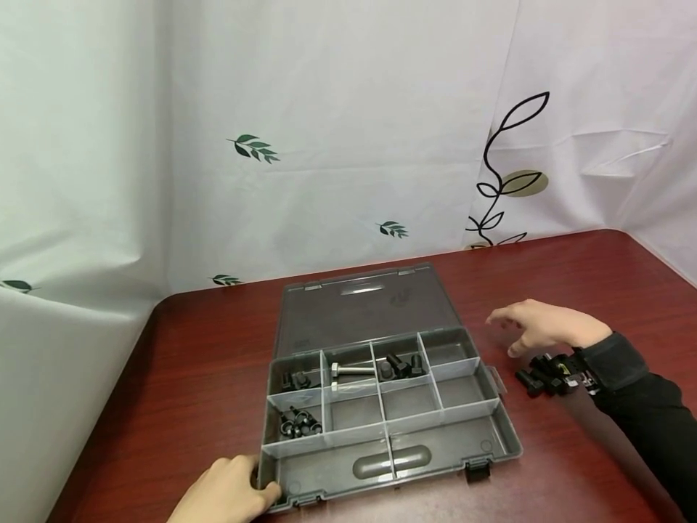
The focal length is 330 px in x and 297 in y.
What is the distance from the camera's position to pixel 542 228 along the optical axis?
2.163 ft

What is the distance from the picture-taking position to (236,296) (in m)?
0.704

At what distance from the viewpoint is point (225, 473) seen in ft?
1.216

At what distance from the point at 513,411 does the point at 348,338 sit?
0.399 metres

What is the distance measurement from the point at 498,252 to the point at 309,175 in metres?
0.439

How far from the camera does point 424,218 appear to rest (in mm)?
628

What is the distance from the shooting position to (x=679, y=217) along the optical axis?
1.744ft

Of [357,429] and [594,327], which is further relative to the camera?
[357,429]

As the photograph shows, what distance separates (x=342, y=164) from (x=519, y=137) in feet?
0.949

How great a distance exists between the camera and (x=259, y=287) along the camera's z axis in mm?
707

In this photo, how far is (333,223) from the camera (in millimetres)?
620

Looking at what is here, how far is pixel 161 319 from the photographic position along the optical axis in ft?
2.245

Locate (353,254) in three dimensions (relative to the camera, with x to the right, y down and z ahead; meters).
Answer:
(0.011, -0.015, 0.681)

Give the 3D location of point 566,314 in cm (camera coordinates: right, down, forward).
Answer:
(25.7, 6.9, 36.4)

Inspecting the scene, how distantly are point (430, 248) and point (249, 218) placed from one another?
13.95 inches

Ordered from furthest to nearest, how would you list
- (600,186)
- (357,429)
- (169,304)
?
(169,304)
(600,186)
(357,429)

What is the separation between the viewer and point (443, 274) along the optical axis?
68.0cm

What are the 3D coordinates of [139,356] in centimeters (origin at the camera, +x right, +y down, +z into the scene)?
(-34.8, 17.7, 61.8)

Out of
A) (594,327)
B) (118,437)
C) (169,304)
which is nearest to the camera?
(594,327)

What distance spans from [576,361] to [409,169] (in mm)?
389

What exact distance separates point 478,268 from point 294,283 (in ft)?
1.242

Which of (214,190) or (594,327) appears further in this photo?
(214,190)

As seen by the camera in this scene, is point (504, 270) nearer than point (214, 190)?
No
